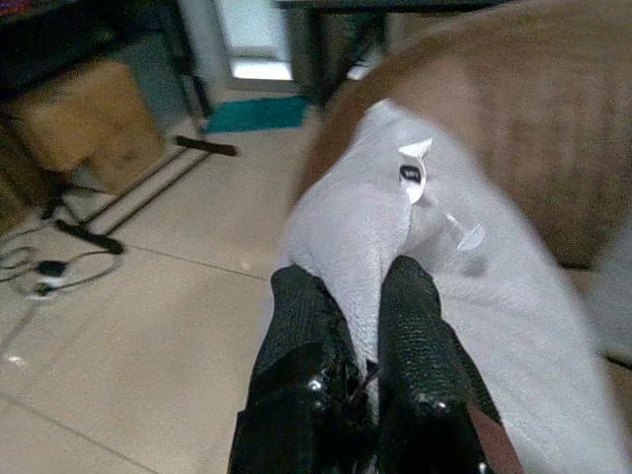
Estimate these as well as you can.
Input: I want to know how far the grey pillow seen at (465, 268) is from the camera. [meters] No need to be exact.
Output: The grey pillow seen at (465, 268) has a depth from the camera of 0.13 meters.
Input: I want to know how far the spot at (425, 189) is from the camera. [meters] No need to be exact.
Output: The spot at (425, 189) has a depth from the camera of 0.12 meters.
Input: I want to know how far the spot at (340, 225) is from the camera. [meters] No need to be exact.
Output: The spot at (340, 225) has a depth from the camera of 0.08 meters.
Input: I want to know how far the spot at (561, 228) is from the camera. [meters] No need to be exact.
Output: The spot at (561, 228) has a depth from the camera of 0.56 meters.
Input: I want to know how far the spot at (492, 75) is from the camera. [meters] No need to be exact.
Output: The spot at (492, 75) has a depth from the camera of 0.52 meters.
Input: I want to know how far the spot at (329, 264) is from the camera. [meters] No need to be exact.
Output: The spot at (329, 264) has a depth from the camera of 0.08 meters.
